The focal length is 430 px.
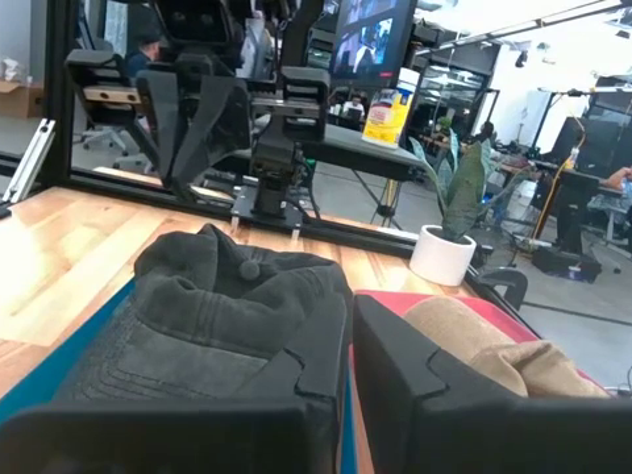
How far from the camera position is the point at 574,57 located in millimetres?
4545

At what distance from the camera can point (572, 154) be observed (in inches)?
168.63

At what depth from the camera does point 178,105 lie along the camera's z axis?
28.5 centimetres

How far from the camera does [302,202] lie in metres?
0.832

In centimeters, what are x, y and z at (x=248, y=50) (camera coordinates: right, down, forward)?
(-5.1, -14.0, 32.0)

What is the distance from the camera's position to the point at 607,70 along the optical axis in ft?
14.753

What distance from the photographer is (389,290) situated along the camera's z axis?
637 mm

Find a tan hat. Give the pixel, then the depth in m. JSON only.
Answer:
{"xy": [473, 335], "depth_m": 0.365}

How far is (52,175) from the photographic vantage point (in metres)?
0.686

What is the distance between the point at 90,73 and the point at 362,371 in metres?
0.311

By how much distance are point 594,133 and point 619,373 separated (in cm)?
304.2

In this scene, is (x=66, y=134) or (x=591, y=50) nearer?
(x=66, y=134)

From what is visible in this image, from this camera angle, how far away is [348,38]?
1.330 metres

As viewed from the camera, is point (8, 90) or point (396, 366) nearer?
point (396, 366)

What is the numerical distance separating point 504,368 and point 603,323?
136.32 inches

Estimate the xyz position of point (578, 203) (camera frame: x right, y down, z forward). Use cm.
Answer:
(233.3, -29.7, 379.9)

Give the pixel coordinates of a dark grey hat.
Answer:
[224, 331]

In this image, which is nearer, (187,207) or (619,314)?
(187,207)

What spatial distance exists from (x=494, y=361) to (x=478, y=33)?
5.217m

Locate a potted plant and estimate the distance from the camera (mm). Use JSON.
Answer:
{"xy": [453, 198], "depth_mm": 673}
